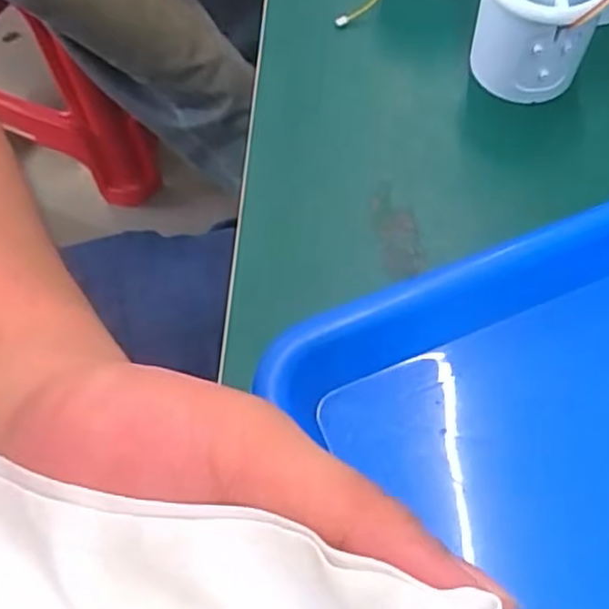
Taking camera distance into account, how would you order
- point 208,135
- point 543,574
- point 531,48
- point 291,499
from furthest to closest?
point 208,135, point 531,48, point 543,574, point 291,499

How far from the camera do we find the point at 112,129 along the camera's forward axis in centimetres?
106.3

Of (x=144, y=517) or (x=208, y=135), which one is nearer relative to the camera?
(x=144, y=517)

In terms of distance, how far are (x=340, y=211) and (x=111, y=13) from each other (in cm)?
57.2

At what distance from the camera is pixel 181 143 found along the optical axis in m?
0.920

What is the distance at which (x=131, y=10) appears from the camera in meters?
0.790

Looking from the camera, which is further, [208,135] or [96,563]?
[208,135]

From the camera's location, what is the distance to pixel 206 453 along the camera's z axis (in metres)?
0.157

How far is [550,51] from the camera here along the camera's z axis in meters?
0.315

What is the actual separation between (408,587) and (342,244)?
0.199m

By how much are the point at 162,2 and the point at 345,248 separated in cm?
60.4

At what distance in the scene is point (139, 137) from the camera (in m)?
1.067

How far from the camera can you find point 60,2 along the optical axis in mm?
770

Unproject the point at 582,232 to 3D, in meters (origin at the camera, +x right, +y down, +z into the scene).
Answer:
(0.109, -0.028, 0.279)

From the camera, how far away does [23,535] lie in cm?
17.3

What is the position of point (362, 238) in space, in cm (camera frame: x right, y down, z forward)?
(2.6, -2.9, 31.9)

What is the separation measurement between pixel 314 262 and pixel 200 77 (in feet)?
1.902

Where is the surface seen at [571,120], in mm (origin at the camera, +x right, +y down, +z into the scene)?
(131, -91, 350)

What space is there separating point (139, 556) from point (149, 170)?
1005 millimetres

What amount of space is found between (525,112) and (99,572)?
0.931ft

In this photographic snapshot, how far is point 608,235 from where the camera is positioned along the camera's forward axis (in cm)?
28.0

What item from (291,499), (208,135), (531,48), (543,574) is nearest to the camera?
(291,499)

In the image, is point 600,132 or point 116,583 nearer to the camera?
point 116,583
